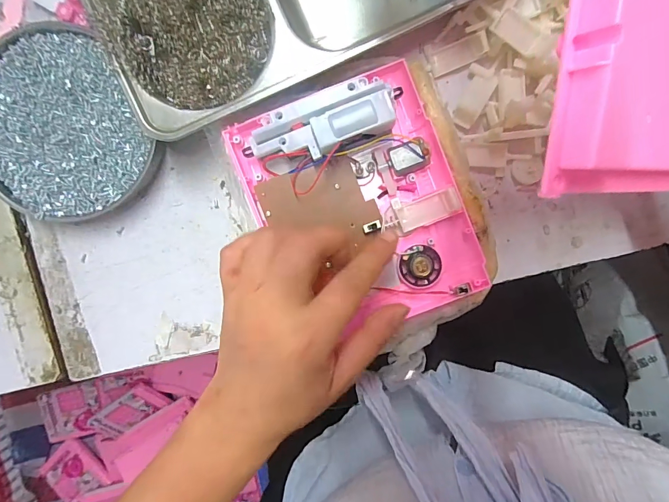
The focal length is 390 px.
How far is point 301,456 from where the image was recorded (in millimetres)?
364

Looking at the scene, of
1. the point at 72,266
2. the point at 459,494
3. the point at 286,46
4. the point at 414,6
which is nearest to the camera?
the point at 459,494

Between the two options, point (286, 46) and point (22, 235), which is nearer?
point (286, 46)

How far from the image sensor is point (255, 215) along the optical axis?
0.27 meters

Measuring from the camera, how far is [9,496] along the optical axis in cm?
101.4

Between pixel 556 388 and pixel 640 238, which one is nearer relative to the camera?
pixel 640 238

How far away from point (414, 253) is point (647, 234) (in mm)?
189

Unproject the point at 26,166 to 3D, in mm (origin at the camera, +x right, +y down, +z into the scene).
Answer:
(-223, -61, 288)

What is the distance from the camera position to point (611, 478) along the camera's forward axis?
19.0 centimetres

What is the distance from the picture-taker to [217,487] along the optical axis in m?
0.23

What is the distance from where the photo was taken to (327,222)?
26.8 centimetres

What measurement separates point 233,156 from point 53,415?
3.437 feet

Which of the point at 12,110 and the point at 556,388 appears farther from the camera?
the point at 556,388

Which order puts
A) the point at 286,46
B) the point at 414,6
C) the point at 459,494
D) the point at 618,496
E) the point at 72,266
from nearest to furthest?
the point at 618,496, the point at 459,494, the point at 286,46, the point at 414,6, the point at 72,266

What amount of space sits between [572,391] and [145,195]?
38.8cm

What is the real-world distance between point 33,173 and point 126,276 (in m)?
0.10

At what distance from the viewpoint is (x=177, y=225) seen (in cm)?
31.2

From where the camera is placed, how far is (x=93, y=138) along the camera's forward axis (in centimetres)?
28.9

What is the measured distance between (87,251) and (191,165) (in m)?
0.11

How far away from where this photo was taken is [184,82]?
10.16 inches

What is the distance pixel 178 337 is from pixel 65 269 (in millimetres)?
105

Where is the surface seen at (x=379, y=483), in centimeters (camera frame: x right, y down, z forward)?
(2.7, 14.0, 23.4)

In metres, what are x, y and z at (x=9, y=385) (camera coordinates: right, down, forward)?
(-0.259, 0.107, 0.319)
